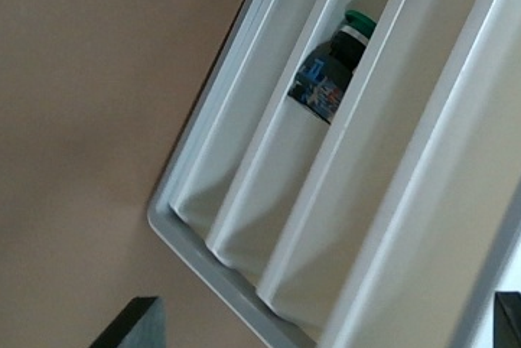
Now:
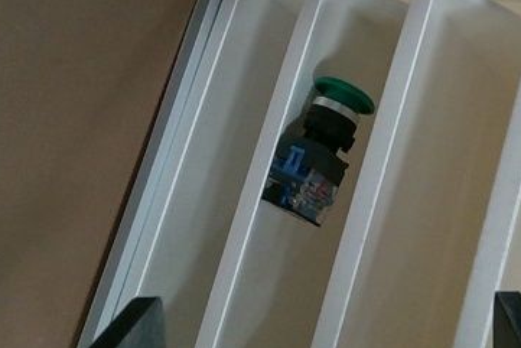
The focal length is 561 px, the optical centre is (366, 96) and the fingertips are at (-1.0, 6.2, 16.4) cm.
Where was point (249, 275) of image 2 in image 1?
[272, 150]
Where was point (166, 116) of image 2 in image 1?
[235, 33]
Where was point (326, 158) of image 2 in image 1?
[340, 71]
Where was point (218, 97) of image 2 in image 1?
[277, 20]
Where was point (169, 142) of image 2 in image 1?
[236, 50]
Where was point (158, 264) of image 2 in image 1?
[217, 140]
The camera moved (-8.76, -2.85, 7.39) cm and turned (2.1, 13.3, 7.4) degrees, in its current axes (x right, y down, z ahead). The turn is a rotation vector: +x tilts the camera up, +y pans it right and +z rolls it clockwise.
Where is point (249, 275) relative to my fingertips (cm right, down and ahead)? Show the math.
In image 1: (272, 150)
Lens distortion: small
With the camera's turn undone = (272, 150) rotated by (-2.1, -13.3, -7.4) degrees = (140, 197)
Parallax in x = 140 - 249 = -109 px
Pixels from centre = 140 - 366 = -226 px
Depth = (focal length · move right - pixels from centre · move ahead) / parallax = (561 · (-8.76) - (-226) · 7.39) / (-109) = (-4914.36 - (-1670.14)) / (-109) = -3244.22 / (-109) = 29.8 cm
Right of the camera = (x - centre x) · depth / focal length = (249 - 366) · 29.8 / 561 = -6.2 cm
Down from the camera = (y - centre y) · depth / focal length = (275 - 96) · 29.8 / 561 = 9.5 cm
From the fingertips = (right, down, depth) - fingertips = (-6.2, 9.5, 29.8) - (-1.0, 6.2, 16.4) = (-5.2, 3.3, 13.4) cm
Would the fingertips close on that exact spot? no
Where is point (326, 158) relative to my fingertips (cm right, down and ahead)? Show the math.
In image 1: (340, 71)
Lens distortion: small
With the camera's turn undone = (340, 71) rotated by (-2.1, -13.3, -7.4) degrees = (204, 103)
Parallax in x = 204 - 326 = -122 px
Pixels from centre = 204 - 366 = -162 px
Depth = (focal length · move right - pixels from centre · move ahead) / parallax = (561 · (-8.76) - (-162) · 7.39) / (-122) = (-4914.36 - (-1197.18)) / (-122) = -3717.18 / (-122) = 30.5 cm
Right of the camera = (x - centre x) · depth / focal length = (326 - 366) · 30.5 / 561 = -2.2 cm
Down from the camera = (y - centre y) · depth / focal length = (158 - 96) · 30.5 / 561 = 3.4 cm
From the fingertips = (right, down, depth) - fingertips = (-2.2, 3.4, 30.5) - (-1.0, 6.2, 16.4) = (-1.2, -2.8, 14.1) cm
Would the fingertips close on that exact spot? no
